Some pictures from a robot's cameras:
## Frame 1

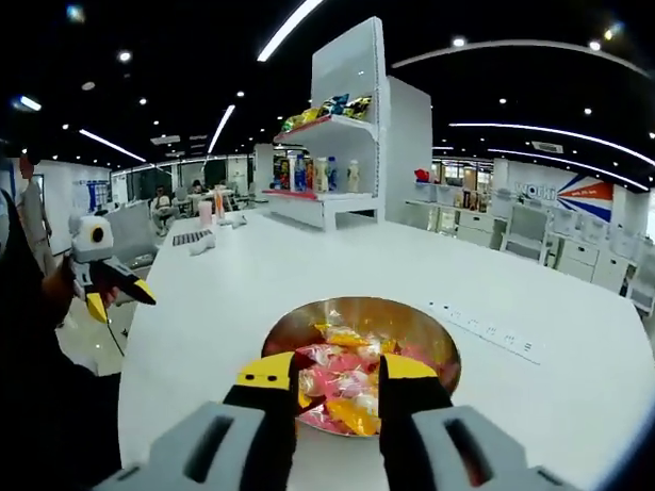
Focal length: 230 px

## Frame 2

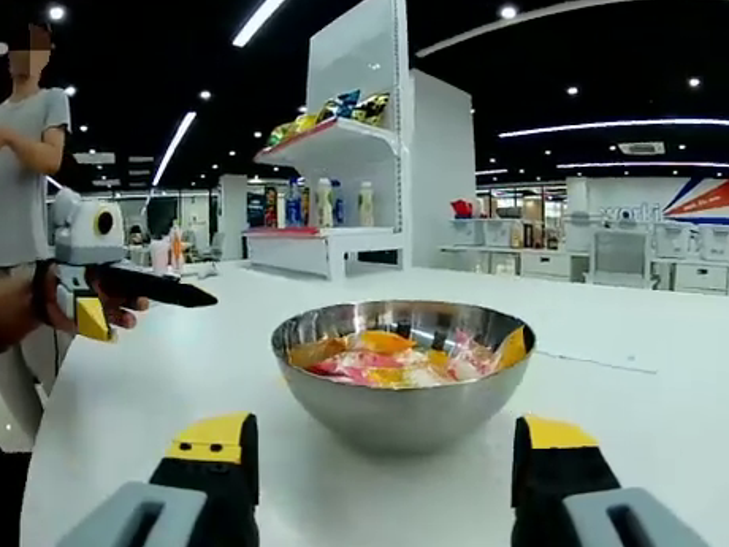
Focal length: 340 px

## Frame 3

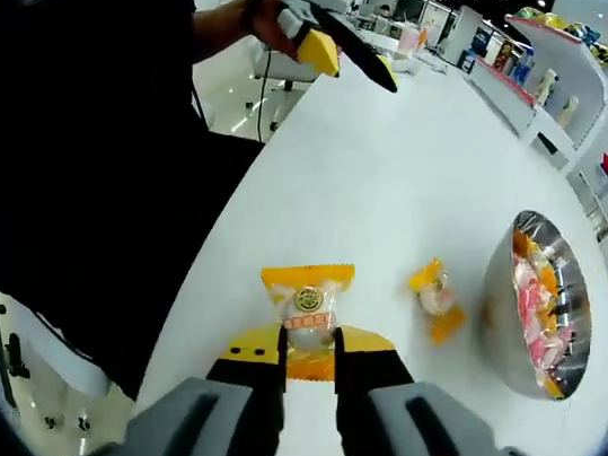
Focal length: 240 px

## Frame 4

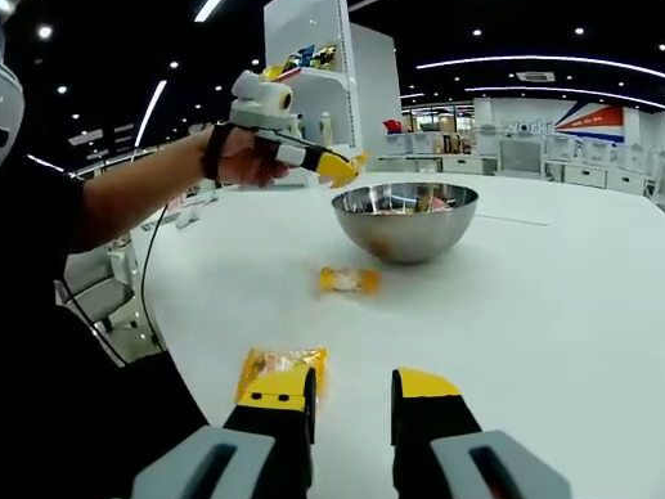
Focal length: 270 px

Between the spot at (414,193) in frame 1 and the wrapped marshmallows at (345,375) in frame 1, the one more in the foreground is the wrapped marshmallows at (345,375) in frame 1.
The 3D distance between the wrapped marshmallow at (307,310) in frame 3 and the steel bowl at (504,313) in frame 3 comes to 14.1 centimetres.
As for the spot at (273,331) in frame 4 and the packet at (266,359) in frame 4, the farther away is the spot at (273,331) in frame 4.
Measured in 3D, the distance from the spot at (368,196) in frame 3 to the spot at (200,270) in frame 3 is 18.6 centimetres.
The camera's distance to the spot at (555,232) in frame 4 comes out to 37.2 centimetres.
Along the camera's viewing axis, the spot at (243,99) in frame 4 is 29.8 centimetres out.
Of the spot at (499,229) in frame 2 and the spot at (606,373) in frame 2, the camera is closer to the spot at (606,373) in frame 2.
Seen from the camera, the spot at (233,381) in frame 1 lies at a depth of 24.1 centimetres.
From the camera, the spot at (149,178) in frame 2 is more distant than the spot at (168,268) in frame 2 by 433.5 centimetres.
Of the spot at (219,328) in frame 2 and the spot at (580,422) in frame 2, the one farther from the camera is the spot at (219,328) in frame 2.
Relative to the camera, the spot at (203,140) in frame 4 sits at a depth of 32.0 centimetres.
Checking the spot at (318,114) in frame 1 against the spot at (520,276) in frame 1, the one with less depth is the spot at (520,276) in frame 1.
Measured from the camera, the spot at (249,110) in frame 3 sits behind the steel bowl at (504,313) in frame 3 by 150.6 centimetres.
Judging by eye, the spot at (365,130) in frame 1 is 101.3 centimetres from the camera.
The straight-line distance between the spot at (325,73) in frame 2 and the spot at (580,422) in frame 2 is 180.0 centimetres.
